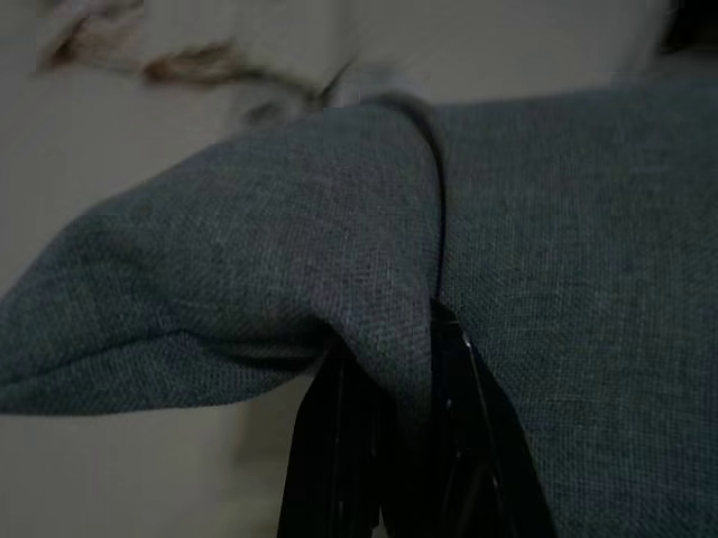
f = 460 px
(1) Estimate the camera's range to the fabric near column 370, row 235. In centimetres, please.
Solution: Looks like 7.9 centimetres.
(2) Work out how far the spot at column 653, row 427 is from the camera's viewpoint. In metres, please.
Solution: The camera is 0.081 metres from the spot at column 653, row 427.
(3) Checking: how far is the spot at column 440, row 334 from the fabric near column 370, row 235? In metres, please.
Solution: Around 0.021 metres.
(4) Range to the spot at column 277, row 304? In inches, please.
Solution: The spot at column 277, row 304 sits about 2.7 inches away.
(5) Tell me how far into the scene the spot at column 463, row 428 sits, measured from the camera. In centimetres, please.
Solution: About 6.7 centimetres from the camera.
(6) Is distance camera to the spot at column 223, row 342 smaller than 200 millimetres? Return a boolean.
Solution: True
